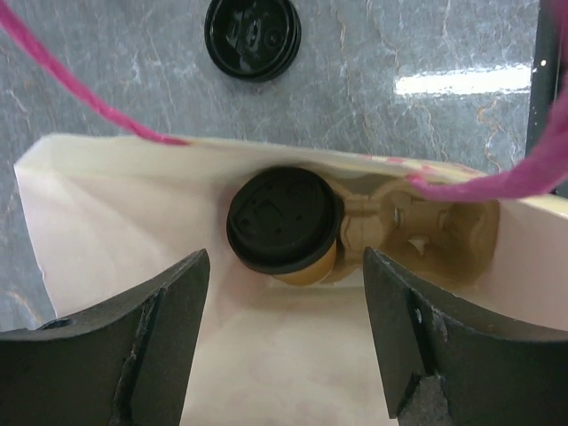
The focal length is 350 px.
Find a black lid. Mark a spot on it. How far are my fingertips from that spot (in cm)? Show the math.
Where the fingertips would meet: at (285, 257), depth ~ 14.9 cm
Black lid: at (287, 212), depth ~ 24.7 cm
Forward = object depth - fingertip depth = 24.7 - 14.9 = 9.8 cm
Right of the fingertips ~ 0.0 cm
Down from the fingertips ~ -2.0 cm
Total distance = sqrt(forward**2 + right**2 + down**2) = sqrt(9.8**2 + 0.0**2 + (-2.0)**2) = 10.0 cm
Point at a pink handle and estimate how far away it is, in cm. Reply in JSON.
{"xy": [42, 58], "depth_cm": 42.2}
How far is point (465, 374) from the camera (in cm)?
6.4
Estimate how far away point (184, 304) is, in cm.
11.3
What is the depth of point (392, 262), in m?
0.125
